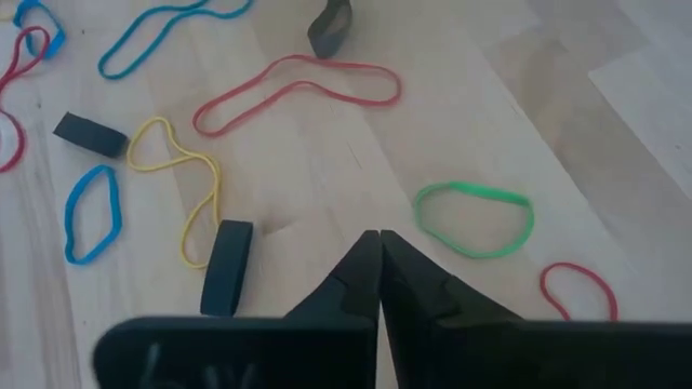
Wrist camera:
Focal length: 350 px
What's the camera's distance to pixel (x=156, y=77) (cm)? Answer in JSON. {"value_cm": 28.0}
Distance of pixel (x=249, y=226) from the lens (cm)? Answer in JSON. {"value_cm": 21.9}
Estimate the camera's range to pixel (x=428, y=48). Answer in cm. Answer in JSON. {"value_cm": 25.0}
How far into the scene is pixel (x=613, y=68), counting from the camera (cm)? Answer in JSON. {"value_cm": 22.4}
